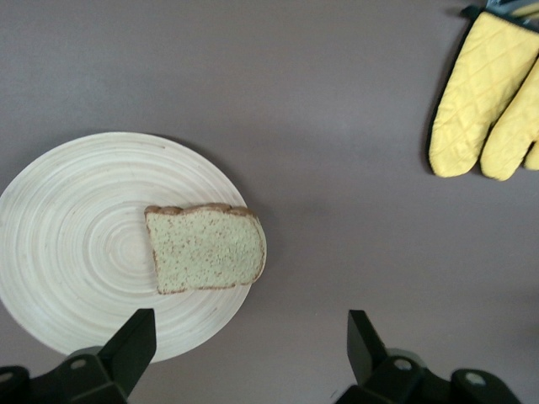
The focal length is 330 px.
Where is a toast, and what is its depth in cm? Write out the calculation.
Position in the image: (205, 247)
Opposite edges: (152, 250), (266, 240)
Apparent size = √((266 − 152)² + (250 − 240)²) = 114 px
Actual size ≈ 14.4 cm
Depth = focal length × actual size ÷ apparent size = 330 × 14.4 ÷ 114 = 41.7 cm
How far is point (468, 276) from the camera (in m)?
0.587
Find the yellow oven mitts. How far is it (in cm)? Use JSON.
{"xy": [488, 100], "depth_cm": 48.6}
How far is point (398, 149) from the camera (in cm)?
48.7
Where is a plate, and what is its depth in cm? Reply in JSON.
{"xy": [68, 252], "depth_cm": 40.0}
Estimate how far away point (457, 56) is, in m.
0.469
